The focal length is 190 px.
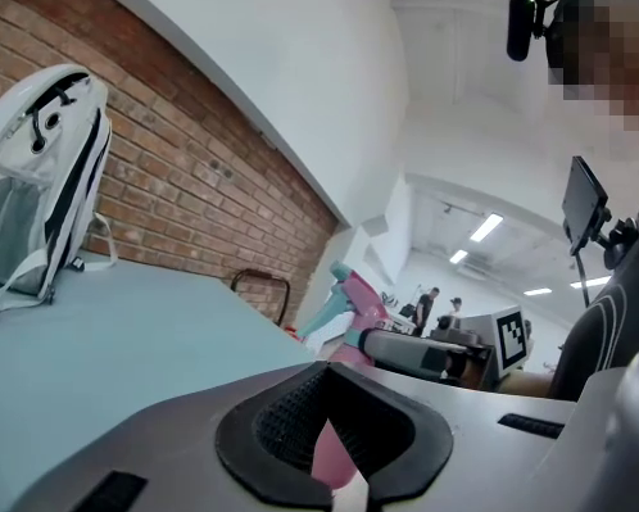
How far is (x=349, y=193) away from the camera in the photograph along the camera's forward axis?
1386mm

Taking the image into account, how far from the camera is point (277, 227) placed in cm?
111.5

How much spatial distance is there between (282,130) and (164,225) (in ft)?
1.95

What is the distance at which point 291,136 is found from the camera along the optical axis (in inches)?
30.84

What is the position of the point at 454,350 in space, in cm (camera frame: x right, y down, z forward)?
(12.3, 8.5, 14.2)

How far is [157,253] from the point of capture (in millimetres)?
602

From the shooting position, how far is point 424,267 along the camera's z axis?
5.56 m

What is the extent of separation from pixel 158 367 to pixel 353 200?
1492 mm

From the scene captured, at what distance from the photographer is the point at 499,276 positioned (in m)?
4.47

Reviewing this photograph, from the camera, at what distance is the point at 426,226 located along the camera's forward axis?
455.1cm

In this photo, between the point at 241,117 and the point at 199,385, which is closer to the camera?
the point at 199,385

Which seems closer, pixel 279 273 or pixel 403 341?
pixel 403 341

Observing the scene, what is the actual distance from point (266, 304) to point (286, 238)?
0.47 meters

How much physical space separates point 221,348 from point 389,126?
2016mm

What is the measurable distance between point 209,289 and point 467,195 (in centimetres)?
209.2

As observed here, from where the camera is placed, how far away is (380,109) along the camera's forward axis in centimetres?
132.0

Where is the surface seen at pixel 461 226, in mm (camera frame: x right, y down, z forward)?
(3090, -682, 3670)

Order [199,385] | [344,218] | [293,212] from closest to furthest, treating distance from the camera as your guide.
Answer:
[199,385], [293,212], [344,218]

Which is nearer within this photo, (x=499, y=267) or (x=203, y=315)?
(x=203, y=315)

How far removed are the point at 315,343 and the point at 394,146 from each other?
6.829 feet

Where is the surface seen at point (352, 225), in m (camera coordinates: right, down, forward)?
(0.276, -0.262, 1.615)

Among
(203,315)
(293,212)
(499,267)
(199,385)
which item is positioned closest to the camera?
(199,385)

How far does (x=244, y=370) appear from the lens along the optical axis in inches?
14.47
